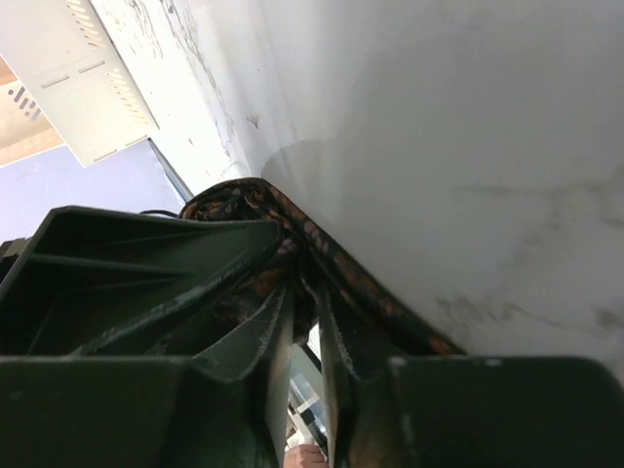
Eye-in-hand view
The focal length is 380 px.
the fabric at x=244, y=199 distance along gripper axis: 3cm
